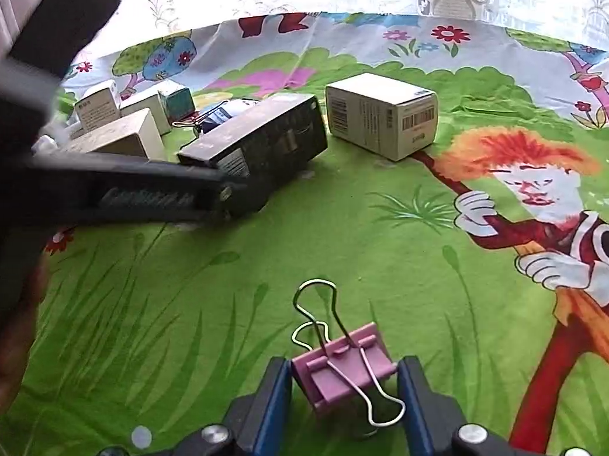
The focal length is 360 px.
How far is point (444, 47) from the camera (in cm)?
32.7
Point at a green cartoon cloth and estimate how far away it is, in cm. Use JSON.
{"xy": [588, 258], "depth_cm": 15.7}
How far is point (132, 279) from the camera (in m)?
0.174
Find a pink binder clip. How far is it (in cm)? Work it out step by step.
Pixel: (338, 369)
Edges: (296, 378), (380, 338)
Apparent size = sqrt((380 - 296)^2 + (378 - 338)^2) = 93 px
True size: about 3.1 cm
Depth = focal length * true size / apparent size = 360 * 3.1 / 93 = 12.0 cm
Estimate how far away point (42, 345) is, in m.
0.148
